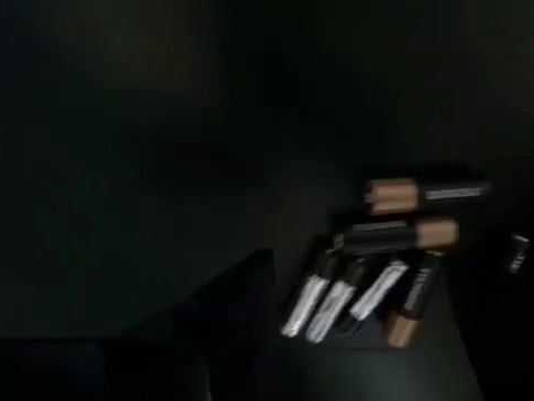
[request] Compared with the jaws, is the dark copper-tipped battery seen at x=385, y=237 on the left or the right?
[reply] right
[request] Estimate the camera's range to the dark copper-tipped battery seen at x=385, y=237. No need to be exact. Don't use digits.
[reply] six inches
